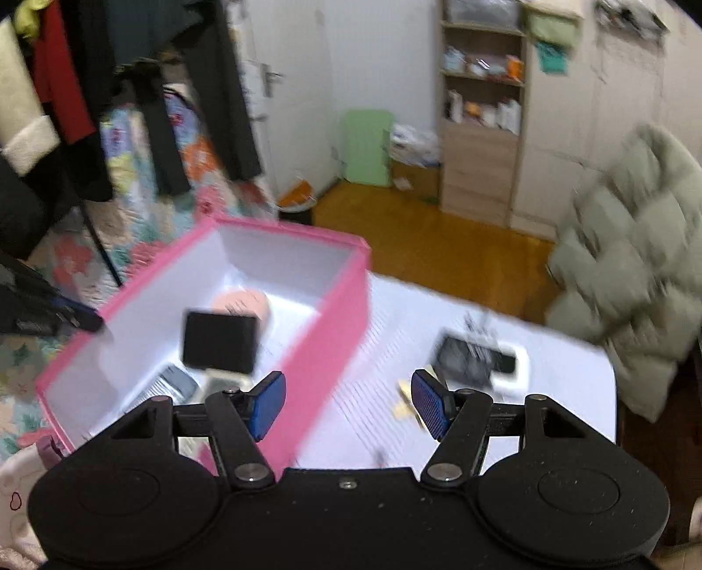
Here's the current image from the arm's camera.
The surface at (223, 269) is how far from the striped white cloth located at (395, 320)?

226 mm

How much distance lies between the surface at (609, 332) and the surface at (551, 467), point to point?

876 mm

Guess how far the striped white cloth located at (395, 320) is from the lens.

367 mm

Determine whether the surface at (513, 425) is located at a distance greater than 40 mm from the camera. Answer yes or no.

yes

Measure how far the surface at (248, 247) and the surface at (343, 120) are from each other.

2207 mm

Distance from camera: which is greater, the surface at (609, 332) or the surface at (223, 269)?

the surface at (609, 332)

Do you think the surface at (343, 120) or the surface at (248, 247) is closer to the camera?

the surface at (248, 247)

